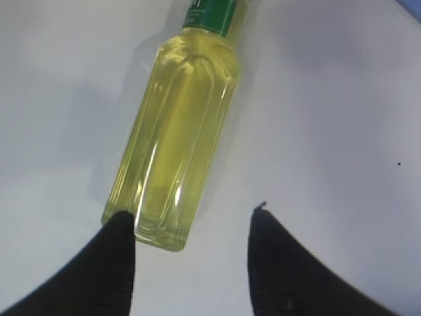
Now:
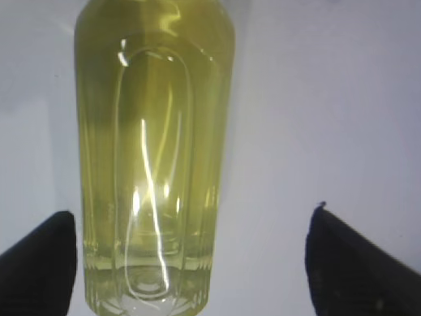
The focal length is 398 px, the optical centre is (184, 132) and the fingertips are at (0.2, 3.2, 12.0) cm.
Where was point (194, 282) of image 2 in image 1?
[179, 224]
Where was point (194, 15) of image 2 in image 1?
[222, 53]
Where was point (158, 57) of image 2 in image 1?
[200, 64]
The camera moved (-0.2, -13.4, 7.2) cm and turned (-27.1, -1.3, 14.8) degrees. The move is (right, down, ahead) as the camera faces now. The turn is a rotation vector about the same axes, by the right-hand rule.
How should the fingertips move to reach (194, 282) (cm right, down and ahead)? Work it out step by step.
Same point in image 1: (179, 224)
Lens distortion: small
Without the rotation = (179, 224) rotated by (27.1, 1.3, -14.8) degrees = (187, 31)
Disparity in y = 31 − 282 = -251 px
Pixels from centre = 31 − 132 = -101 px
Depth = (focal length × move down − pixels from centre × move ahead) / disparity = (398 × (-13.4) − (-101) × 7.2) / (-251) = (-5333.2 − (-727.2)) / (-251) = -4606 / (-251) = 18.4 cm
Right of the camera = (x − centre x) × depth / focal length = (194 − 184) × 18.4 / 398 = 0.5 cm
Down from the camera = (y − centre y) × depth / focal length = (282 − 132) × 18.4 / 398 = 6.9 cm
From the fingertips = (right, down, depth) − fingertips = (0.5, 6.9, 18.4) − (0.2, 3.2, 12.0) = (0.3, 3.7, 6.4) cm
Between the fingers? no
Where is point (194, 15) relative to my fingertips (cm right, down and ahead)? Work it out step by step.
Same point in image 1: (222, 53)
Lens distortion: small
Without the rotation = (222, 53) rotated by (27.1, 1.3, -14.8) degrees = (186, -192)
Disparity in y = -192 − 15 = -207 px
Pixels from centre = -192 − 132 = -324 px
Depth = (focal length × move down − pixels from centre × move ahead) / disparity = (398 × (-13.4) − (-324) × 7.2) / (-207) = (-5333.2 − (-2332.8)) / (-207) = -3000.4 / (-207) = 14.5 cm
Right of the camera = (x − centre x) × depth / focal length = (194 − 184) × 14.5 / 398 = 0.4 cm
Down from the camera = (y − centre y) × depth / focal length = (15 − 132) × 14.5 / 398 = -4.3 cm
From the fingertips = (right, down, depth) − fingertips = (0.4, -4.3, 14.5) − (0.2, 3.2, 12.0) = (0.2, -7.5, 2.5) cm
Between the fingers? no
